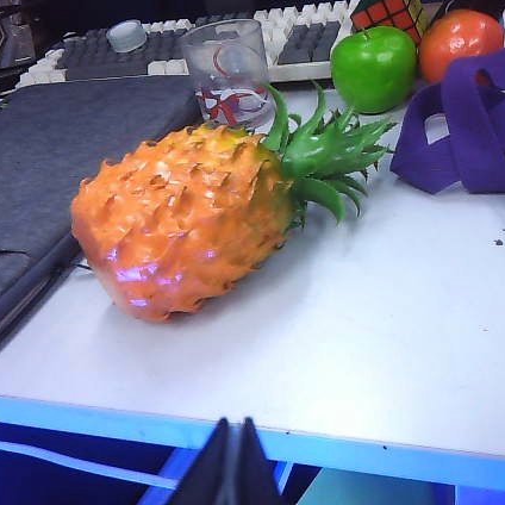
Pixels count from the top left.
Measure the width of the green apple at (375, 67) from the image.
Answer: 3.1 in
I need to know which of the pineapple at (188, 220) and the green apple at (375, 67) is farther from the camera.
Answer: the green apple
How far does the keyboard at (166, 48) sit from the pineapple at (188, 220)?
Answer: 17.3 in
